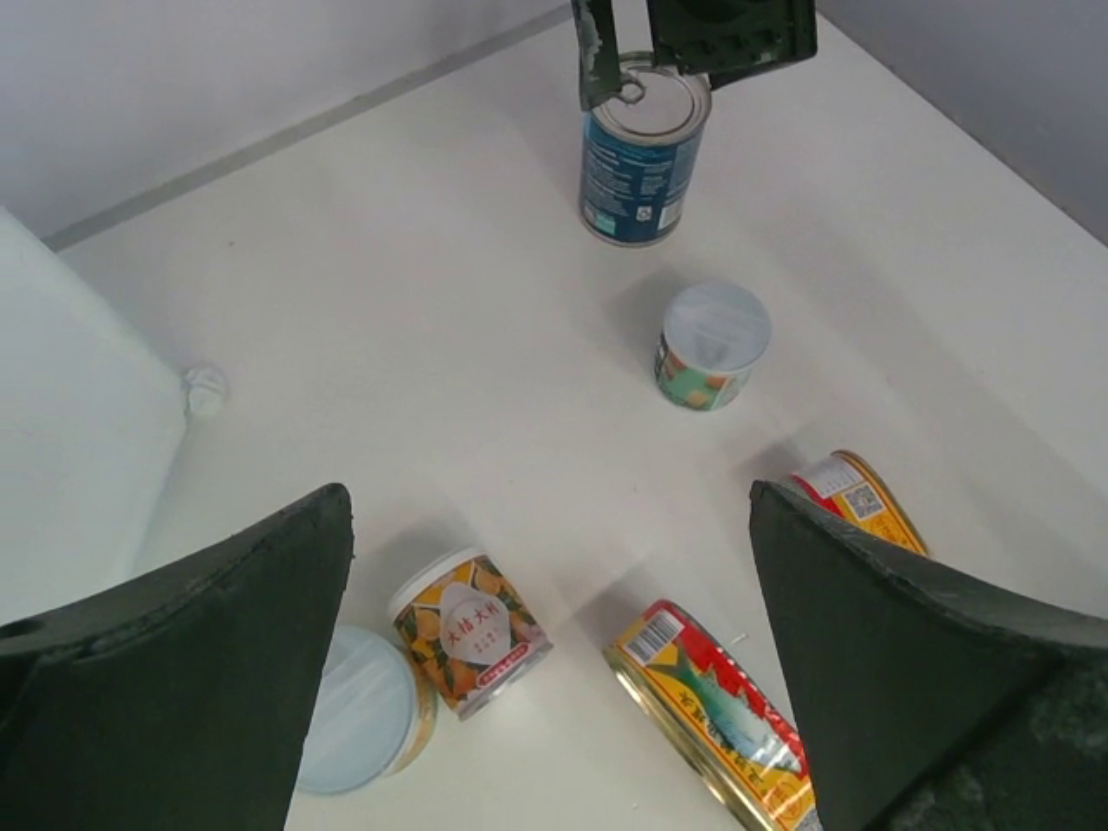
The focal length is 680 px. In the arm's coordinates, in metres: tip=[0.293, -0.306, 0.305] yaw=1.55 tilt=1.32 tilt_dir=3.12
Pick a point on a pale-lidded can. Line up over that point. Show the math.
Pale-lidded can: at (463, 622)
Where the gripper would land: (543, 642)
Error right in the picture: about -0.042 m
Error up in the picture: about 0.008 m
Picture right, in the arm's axes = (cos(yaw), sin(yaw)) = (cos(1.55), sin(1.55)) = (0.021, 1.000)
Picture up, in the arm's axes = (-sin(yaw), cos(yaw)) = (-1.000, 0.021)
Move = error right * picture right + error up * picture up = -0.042 * (0.021, 1.000) + 0.008 * (-1.000, 0.021) = (-0.009, -0.042) m
Goal = tip + move = (0.293, -0.306) + (-0.009, -0.042) = (0.284, -0.348) m
Distance to move = sqrt((-0.009)^2 + (-0.042)^2) = 0.043 m
Lined up to begin with (within 0.02 m)? 0.043 >= 0.02, so no
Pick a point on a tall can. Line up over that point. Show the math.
Tall can: at (641, 146)
Where the gripper would land: (543, 642)
Error right in the picture: about 0.063 m
Error up in the picture: about 0.302 m
Picture right, in the arm's axes = (cos(yaw), sin(yaw)) = (cos(1.55), sin(1.55)) = (0.021, 1.000)
Picture up, in the arm's axes = (-sin(yaw), cos(yaw)) = (-1.000, 0.021)
Move = error right * picture right + error up * picture up = 0.063 * (0.021, 1.000) + 0.302 * (-1.000, 0.021) = (-0.301, 0.069) m
Goal = tip + move = (0.293, -0.306) + (-0.301, 0.069) = (-0.008, -0.237) m
Distance to move = sqrt((-0.301)^2 + 0.069^2) = 0.309 m
Lined up to begin with (within 0.02 m)? 0.309 >= 0.02, so no
